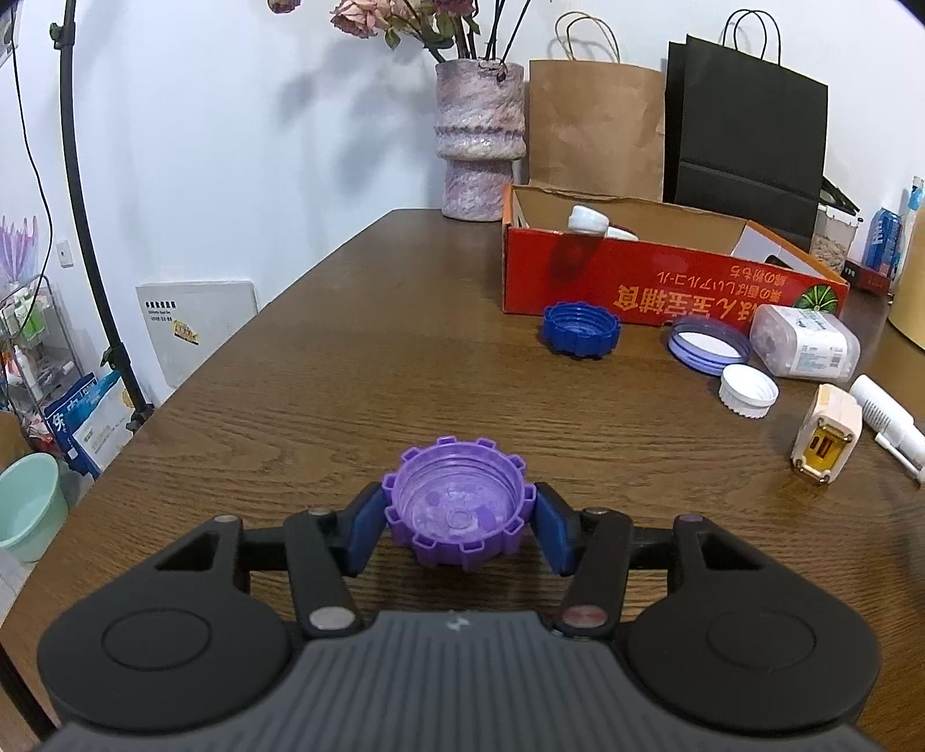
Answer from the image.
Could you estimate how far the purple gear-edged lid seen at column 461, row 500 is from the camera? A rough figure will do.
Roughly 6 in.
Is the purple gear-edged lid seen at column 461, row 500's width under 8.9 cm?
Yes.
